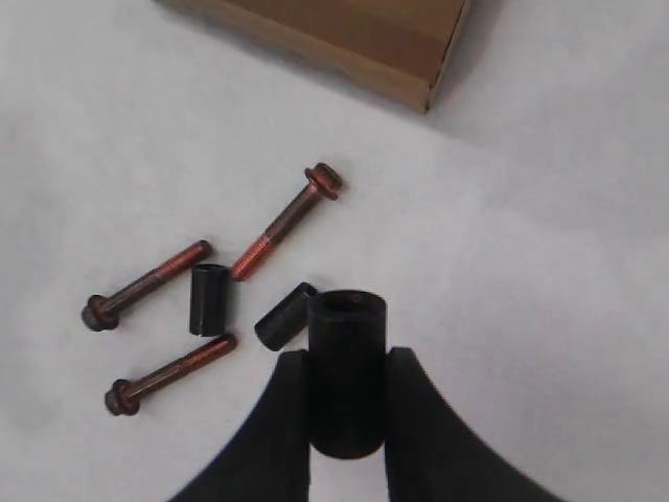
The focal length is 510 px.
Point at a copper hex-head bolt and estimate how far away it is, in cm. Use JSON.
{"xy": [326, 183], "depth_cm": 23.6}
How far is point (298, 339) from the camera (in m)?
0.26
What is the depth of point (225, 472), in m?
0.07
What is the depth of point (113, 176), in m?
0.27
